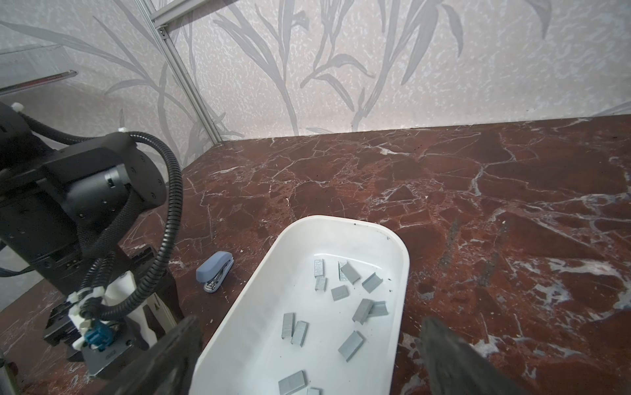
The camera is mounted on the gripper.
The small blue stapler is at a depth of 34 centimetres.
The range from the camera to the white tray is 25 centimetres.
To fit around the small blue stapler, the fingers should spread 4 centimetres.
